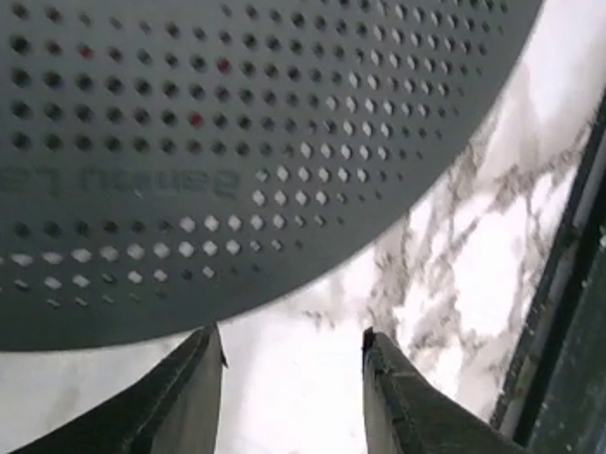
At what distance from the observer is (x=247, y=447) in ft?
0.73

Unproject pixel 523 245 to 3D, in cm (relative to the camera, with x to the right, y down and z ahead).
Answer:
(9.0, 0.8, 27.3)

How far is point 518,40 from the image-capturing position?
16.3 centimetres

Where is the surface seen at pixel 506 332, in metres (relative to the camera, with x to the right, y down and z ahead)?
(0.086, 0.044, 0.280)

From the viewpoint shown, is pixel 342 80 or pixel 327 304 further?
pixel 327 304

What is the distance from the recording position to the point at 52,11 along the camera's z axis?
10.0 centimetres

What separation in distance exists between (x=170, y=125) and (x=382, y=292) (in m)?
0.14

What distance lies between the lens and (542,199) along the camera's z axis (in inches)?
10.66

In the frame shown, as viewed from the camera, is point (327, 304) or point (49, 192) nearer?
point (49, 192)

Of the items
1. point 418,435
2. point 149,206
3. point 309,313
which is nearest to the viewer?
point 418,435

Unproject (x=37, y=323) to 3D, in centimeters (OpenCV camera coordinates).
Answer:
(-4.3, 1.6, 11.0)

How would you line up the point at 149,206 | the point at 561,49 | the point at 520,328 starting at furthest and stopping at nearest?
1. the point at 520,328
2. the point at 561,49
3. the point at 149,206

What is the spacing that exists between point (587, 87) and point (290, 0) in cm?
18.3

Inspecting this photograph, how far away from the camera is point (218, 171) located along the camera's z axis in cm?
11.8

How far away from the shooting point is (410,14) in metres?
0.15

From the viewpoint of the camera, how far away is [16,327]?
0.11 meters

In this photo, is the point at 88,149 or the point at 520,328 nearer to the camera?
the point at 88,149

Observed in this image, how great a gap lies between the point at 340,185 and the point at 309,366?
109 mm

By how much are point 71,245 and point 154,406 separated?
0.03m

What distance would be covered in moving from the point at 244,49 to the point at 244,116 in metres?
0.01

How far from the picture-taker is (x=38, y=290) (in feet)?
0.35

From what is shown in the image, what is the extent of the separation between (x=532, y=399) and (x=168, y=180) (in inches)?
9.79

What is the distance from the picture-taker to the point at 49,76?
103 millimetres
